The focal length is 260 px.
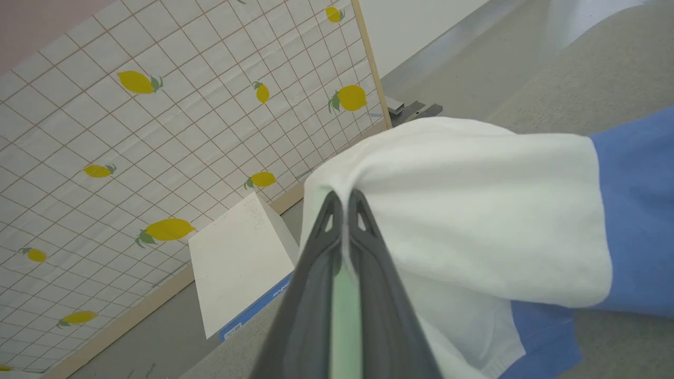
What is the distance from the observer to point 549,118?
28.2 centimetres

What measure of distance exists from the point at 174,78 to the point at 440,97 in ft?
2.67

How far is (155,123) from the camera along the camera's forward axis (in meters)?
0.51

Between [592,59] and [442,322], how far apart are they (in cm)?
39.8

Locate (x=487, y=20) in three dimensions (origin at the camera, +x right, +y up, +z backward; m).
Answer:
(0.656, 0.693, -1.080)

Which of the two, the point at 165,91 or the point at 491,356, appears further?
the point at 165,91

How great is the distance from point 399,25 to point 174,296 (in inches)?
44.76

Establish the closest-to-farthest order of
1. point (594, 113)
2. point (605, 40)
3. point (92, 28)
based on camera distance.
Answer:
point (594, 113)
point (605, 40)
point (92, 28)

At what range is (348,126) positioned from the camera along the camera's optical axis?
769 millimetres

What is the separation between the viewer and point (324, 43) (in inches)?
23.70

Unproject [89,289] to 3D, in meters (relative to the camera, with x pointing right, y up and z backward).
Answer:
(-0.611, -0.271, -0.609)

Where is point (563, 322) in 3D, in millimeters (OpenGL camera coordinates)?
(152, -95, -163)

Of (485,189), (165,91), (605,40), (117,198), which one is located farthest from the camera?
(117,198)

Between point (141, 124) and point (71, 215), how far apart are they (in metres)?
0.25

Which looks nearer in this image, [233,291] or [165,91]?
[165,91]

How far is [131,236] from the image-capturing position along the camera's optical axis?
0.60 meters

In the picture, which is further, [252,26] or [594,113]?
[252,26]

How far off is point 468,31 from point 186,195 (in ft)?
4.07

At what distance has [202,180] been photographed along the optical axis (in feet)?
2.04

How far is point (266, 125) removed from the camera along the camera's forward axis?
24.91 inches

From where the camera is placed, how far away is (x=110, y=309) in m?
0.67

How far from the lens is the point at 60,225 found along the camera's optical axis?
0.50 m

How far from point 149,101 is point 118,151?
0.12 metres
